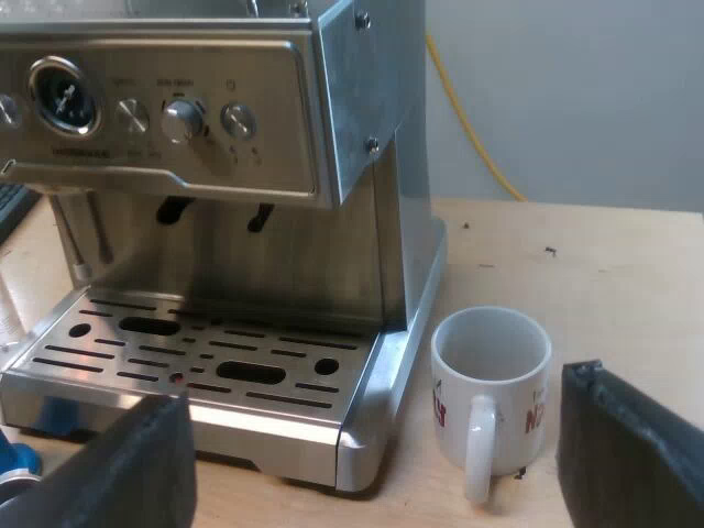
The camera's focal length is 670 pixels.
When the spot at pixel (x=517, y=70) and the spot at pixel (x=552, y=209) are compared by camera distance, the farther is the spot at pixel (x=517, y=70).
The spot at pixel (x=11, y=132) is at a depth of 40.0 centimeters.
The 3D distance between the spot at pixel (x=552, y=209) and the drip tray @ (x=198, y=358) comes to 45.8 centimeters.
The range offset of the spot at pixel (x=581, y=249) beyond the spot at pixel (x=90, y=102) is 34.5 centimeters.
